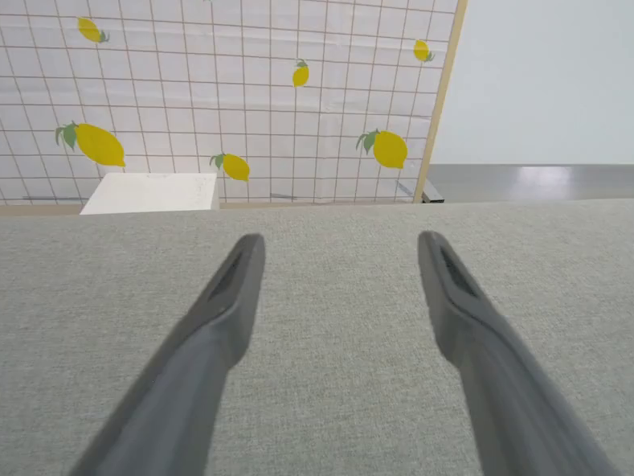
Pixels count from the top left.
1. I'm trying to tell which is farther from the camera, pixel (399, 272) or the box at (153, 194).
The box at (153, 194)
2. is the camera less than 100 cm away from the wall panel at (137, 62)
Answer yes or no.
Yes
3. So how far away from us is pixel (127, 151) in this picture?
76.8 cm
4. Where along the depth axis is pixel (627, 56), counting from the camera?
97.0 cm
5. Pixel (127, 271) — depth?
26.2 cm
